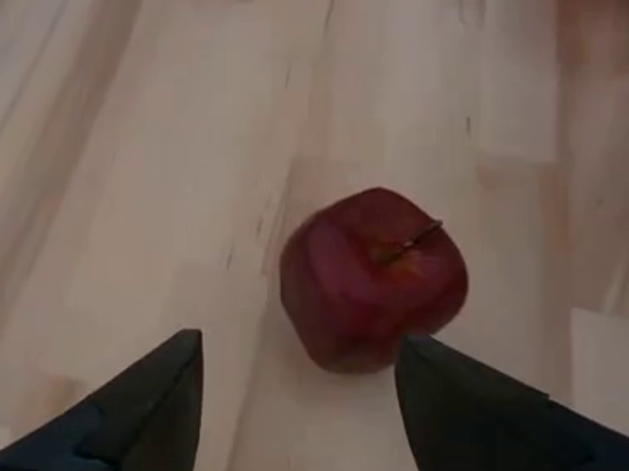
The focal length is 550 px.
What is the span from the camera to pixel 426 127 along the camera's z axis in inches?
11.94

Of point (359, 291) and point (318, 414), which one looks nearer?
point (359, 291)

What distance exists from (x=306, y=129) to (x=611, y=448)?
9.84 inches

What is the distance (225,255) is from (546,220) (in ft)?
0.52

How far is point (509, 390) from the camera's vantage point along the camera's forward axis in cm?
8.1

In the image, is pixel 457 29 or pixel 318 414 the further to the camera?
pixel 457 29

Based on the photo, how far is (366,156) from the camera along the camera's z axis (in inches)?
11.50

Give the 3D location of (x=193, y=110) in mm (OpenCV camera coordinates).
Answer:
(-67, -68, 298)

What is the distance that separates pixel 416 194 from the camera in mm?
283

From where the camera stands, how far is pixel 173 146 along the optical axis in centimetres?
28.7

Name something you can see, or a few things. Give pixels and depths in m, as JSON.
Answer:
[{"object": "counter", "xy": [51, 210], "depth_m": 0.264}]

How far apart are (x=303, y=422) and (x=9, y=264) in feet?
0.52

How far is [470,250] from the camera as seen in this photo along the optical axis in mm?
271

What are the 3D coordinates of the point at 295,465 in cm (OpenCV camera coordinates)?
(-0.8, 9.4, 21.9)

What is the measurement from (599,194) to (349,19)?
0.557 ft

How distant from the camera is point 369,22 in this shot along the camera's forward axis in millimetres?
336

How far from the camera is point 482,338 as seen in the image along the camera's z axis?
0.25m
